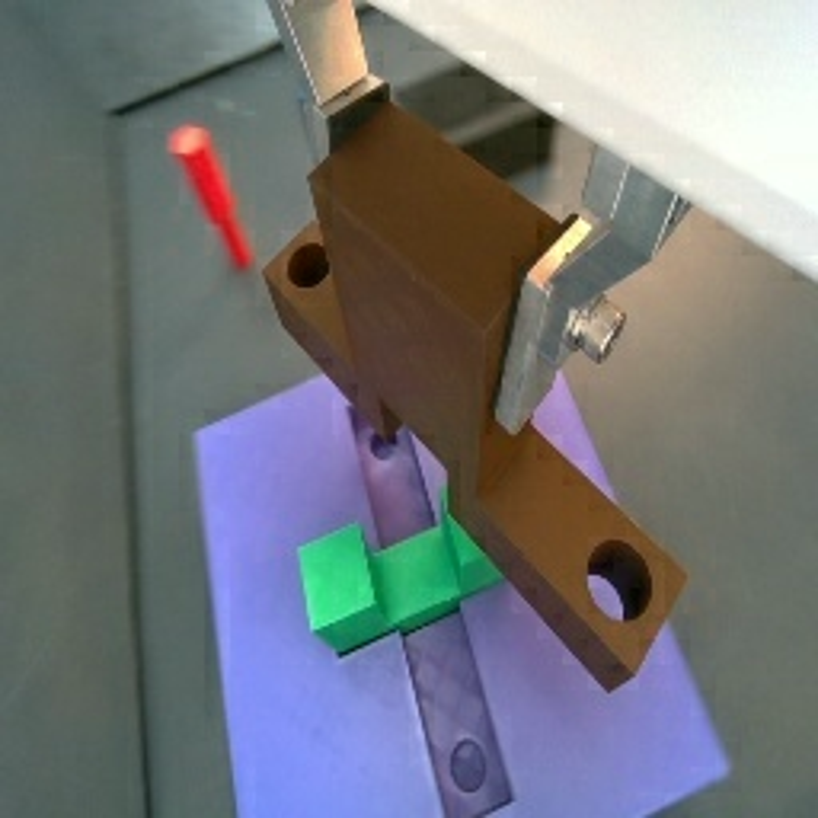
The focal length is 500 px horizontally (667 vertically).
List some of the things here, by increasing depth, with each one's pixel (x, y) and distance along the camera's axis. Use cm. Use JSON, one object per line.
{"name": "green plastic block", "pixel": [343, 608], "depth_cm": 22.3}
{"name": "green plastic block", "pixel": [474, 570], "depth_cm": 23.6}
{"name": "purple square board", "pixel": [311, 730], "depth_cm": 25.7}
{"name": "green plastic block", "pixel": [413, 579], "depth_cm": 26.8}
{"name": "red plastic peg", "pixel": [190, 145], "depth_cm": 35.2}

